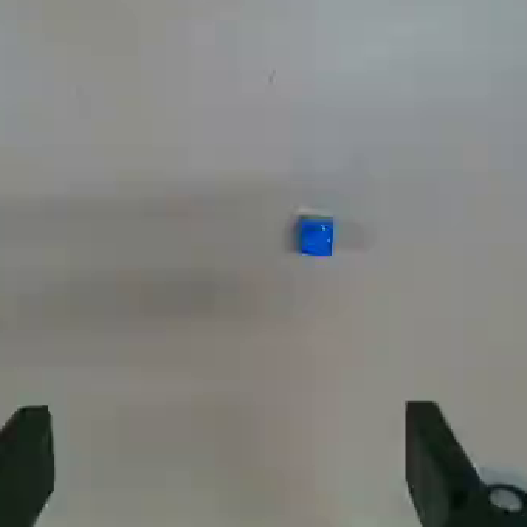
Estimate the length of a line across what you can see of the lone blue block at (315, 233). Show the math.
Physical size: about 3.7 cm
Edge pixels: (315, 217), (315, 256)
Size in pixels = 256 - 217 = 39 px
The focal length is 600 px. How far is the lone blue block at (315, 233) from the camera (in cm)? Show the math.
Distance from the camera = focal length * physical size / size in pixels = 600 * 3.7 / 39 = 56.9 cm
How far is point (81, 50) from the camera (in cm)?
59.1
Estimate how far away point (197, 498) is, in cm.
66.0
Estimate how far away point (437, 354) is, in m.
0.626
